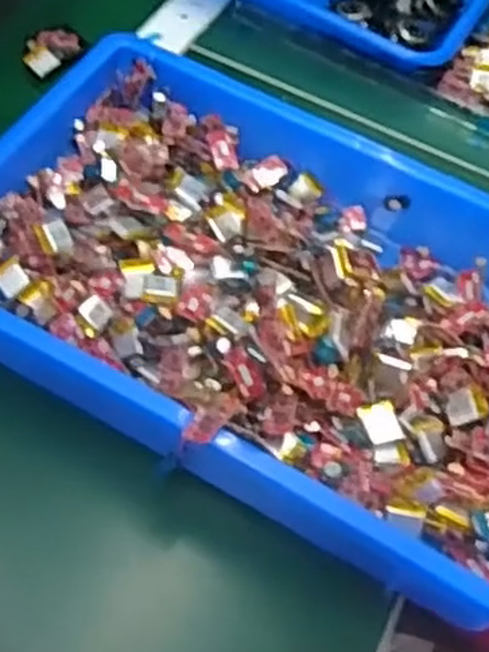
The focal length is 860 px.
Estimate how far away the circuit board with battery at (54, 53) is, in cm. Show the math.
Edge pixels: (24, 67), (77, 32)
Actual size ≈ 4.8 cm
Apparent size = sqrt((77 - 24)^2 + (67 - 32)^2) = 64 px
Distance = focal length * actual size / apparent size = 860 * 4.8 / 64 = 64.5 cm
